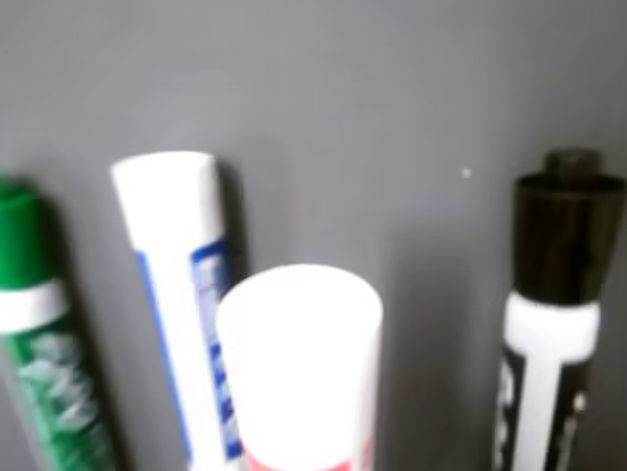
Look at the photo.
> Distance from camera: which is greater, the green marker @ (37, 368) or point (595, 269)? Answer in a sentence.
Between the green marker @ (37, 368) and point (595, 269), the one lying at greater depth is the green marker @ (37, 368).
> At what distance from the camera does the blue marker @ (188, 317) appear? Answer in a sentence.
Measured from the camera, the blue marker @ (188, 317) is 10 centimetres away.
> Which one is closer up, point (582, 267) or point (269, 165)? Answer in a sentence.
Comparing point (582, 267) and point (269, 165), the smaller distance from the camera belongs to point (582, 267).
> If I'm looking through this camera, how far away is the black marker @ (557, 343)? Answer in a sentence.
The scene depth at the black marker @ (557, 343) is 9 centimetres.
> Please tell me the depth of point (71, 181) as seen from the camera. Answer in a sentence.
The camera's distance to point (71, 181) comes out to 12 centimetres.
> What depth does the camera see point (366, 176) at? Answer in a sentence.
The camera sees point (366, 176) at a depth of 10 centimetres.
